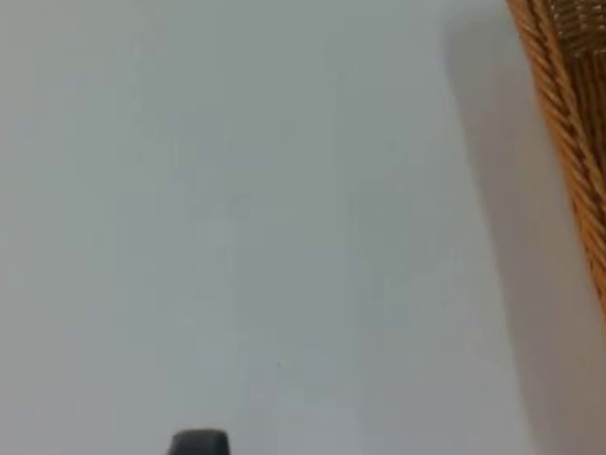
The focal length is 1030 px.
(1) Range to point (183,282) (centimeters)? A rough figure will do.
Solution: 49cm
(2) What's the depth to point (433,358) (centimeters)? A rough figure will do.
Solution: 46cm
(3) Can you tell how far point (284,383) is from the camera (centimeters)? A rough figure will do.
Solution: 45cm
